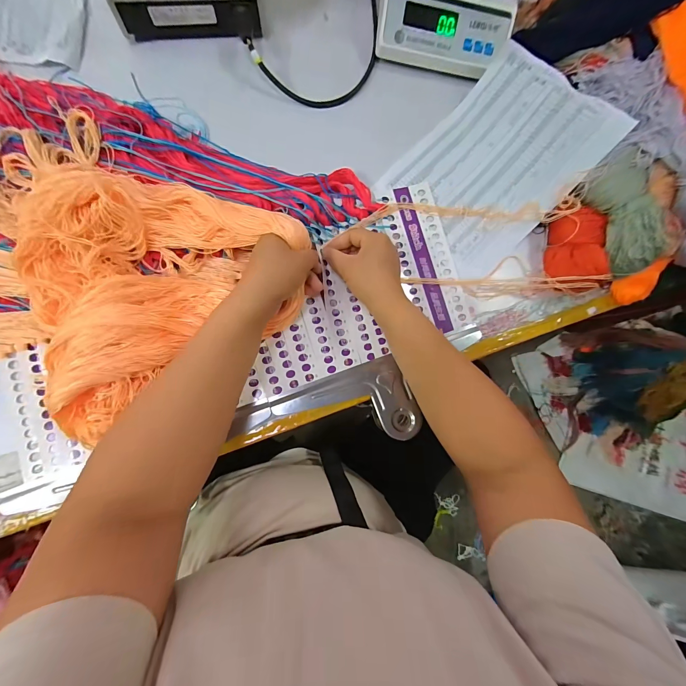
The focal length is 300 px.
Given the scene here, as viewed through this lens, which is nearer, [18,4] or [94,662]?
[94,662]

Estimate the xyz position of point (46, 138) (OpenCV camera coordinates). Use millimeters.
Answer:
(-357, -246, 365)

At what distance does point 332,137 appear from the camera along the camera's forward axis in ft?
1.501

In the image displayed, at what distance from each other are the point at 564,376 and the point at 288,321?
1092mm

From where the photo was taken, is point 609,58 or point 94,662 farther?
point 609,58

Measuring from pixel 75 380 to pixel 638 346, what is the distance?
1.365 metres

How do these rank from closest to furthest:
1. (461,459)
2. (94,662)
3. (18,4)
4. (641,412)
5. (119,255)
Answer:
(94,662) < (461,459) < (119,255) < (18,4) < (641,412)

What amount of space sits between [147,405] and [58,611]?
5.23 inches

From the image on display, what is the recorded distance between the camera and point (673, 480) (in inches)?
41.48

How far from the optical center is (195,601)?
0.217m

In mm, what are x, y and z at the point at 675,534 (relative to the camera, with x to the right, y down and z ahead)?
(1128, 650, 1028)

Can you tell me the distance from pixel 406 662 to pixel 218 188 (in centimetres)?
47.5

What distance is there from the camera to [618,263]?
407 mm

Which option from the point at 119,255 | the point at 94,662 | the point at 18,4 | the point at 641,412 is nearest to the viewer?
the point at 94,662

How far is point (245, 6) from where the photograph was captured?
0.396 meters

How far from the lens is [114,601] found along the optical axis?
17.3 centimetres

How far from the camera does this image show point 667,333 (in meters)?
0.943

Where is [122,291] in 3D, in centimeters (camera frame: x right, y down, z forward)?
(-23.4, -5.4, 32.0)

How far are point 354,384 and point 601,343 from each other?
1.073 m

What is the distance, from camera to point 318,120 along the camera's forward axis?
454 millimetres

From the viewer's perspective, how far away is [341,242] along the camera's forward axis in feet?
1.257

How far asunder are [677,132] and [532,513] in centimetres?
48.9

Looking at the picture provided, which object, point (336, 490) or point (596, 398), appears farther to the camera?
point (596, 398)
